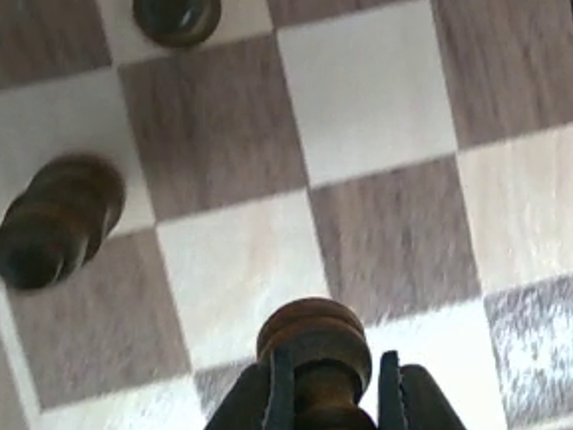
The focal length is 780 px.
[request] What's the camera depth reading for point column 287, row 12? Report lengths in inches.
[reply] 5.6 in
[request] Range to point column 64, row 152? Report lengths in inches.
[reply] 5.7 in
[request] What is the direct line distance between point column 64, row 152 and point column 263, row 20? Report lengths in inches.
[reply] 1.7 in
[request] Let me know the depth of point column 18, row 359. Report lengths in inches.
[reply] 6.1 in
